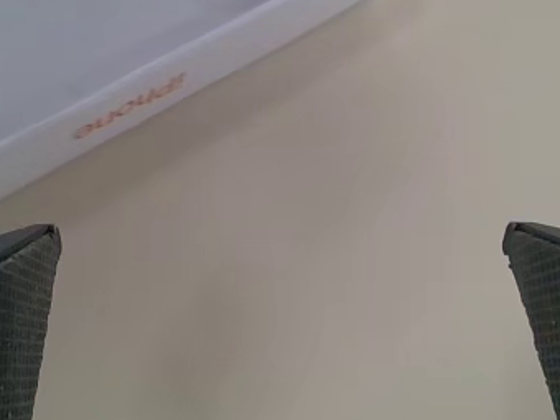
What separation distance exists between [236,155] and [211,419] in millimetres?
68

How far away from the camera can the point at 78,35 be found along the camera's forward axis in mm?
169

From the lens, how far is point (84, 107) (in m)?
0.136

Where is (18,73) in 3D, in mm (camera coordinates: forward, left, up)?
(159, 66, 35)

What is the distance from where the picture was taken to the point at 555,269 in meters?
0.091

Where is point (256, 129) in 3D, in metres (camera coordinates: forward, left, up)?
(0.175, 0.007, 0.022)

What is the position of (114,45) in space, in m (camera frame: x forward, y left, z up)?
(0.171, 0.045, 0.044)

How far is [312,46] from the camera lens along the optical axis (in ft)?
0.629

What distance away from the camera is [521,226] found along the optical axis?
102mm

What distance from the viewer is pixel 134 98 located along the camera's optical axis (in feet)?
0.492

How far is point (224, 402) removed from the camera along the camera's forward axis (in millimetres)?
140

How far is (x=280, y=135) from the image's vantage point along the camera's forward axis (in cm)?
17.7

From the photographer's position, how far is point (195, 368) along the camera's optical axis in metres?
0.141

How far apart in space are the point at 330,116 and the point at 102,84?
0.207ft

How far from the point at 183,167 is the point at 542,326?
0.096m
